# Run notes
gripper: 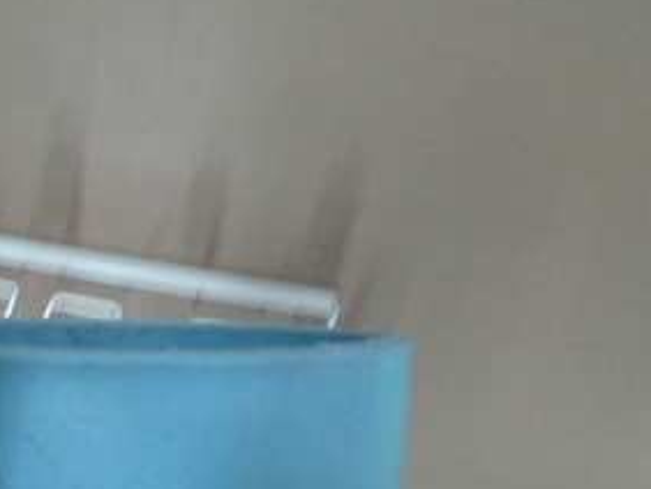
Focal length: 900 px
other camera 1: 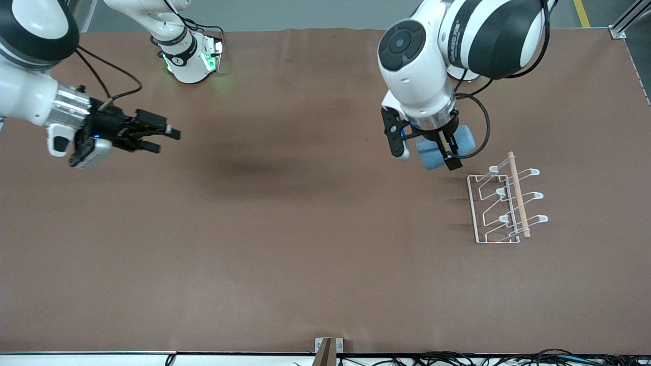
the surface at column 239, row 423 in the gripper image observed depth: 4 inches
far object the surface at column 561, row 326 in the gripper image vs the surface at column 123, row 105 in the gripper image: the surface at column 561, row 326 in the gripper image
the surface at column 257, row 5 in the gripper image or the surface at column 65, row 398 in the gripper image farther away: the surface at column 257, row 5 in the gripper image
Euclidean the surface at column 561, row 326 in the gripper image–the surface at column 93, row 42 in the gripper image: 13 inches
